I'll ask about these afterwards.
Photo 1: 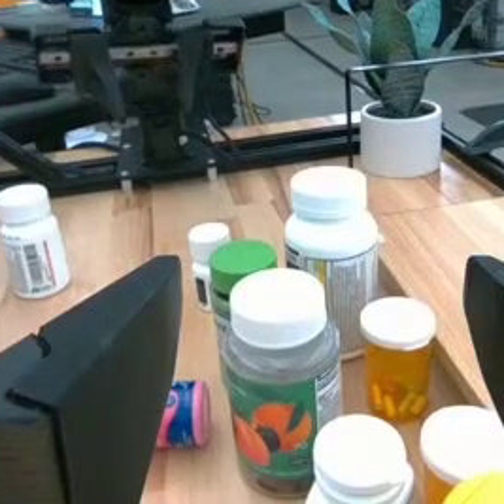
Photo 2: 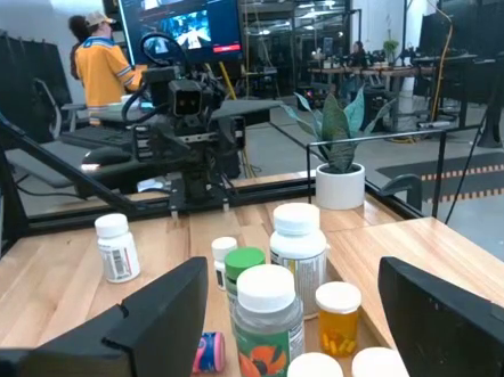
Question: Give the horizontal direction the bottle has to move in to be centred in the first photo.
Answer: right

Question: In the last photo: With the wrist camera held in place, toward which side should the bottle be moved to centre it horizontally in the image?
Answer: right

